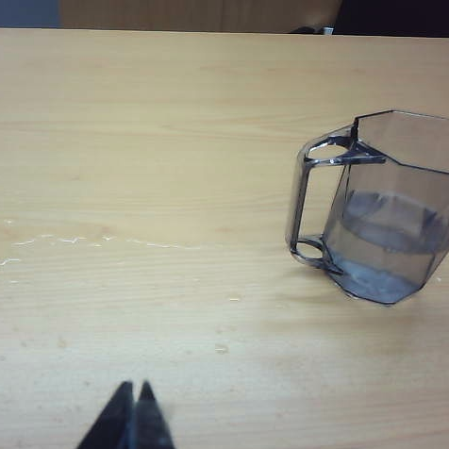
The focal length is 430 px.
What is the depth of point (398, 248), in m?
0.243
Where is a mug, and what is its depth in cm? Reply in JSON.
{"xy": [401, 207], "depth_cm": 22.8}
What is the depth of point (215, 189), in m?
0.376
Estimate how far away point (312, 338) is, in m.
0.253
